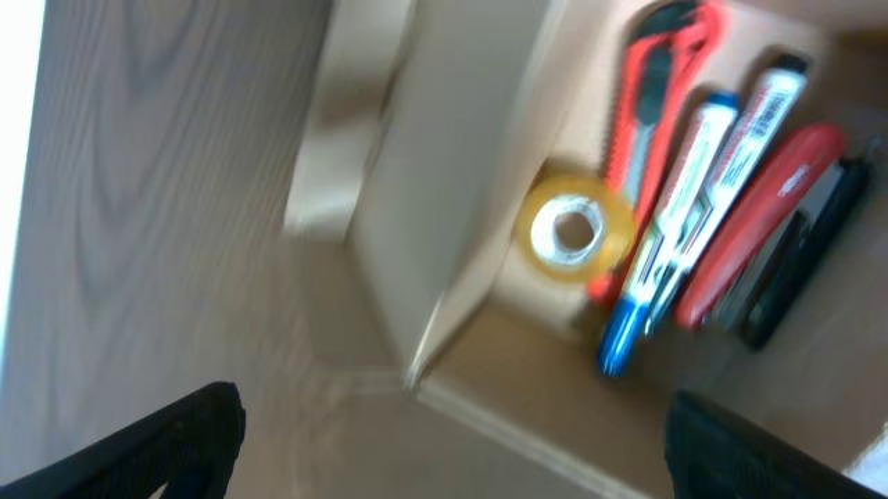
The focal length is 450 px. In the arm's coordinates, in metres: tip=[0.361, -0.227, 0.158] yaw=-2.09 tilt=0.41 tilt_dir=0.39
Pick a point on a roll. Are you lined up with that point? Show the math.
Roll: pixel (575, 228)
Going straight down, the gripper lands at: (540, 260)
Offset right in the picture ≈ 0.016 m
Offset up in the picture ≈ 0.016 m
Picture right, in the arm's axes = (cos(yaw), sin(yaw)) = (cos(-2.09), sin(-2.09)) = (-0.496, -0.868)
Picture up, in the arm's axes = (-sin(yaw), cos(yaw)) = (0.868, -0.496)
Move = offset right × picture right + offset up × picture up = 0.016 × (-0.496, -0.868) + 0.016 × (0.868, -0.496) = (0.006, -0.022) m
Target = tip + move = (0.361, -0.227) + (0.006, -0.022) = (0.367, -0.249) m
Distance to move = √(0.006² + (-0.022)²) = 0.023 m
Lined up (within 0.02 m)? 0.023 ≥ 0.02, so no
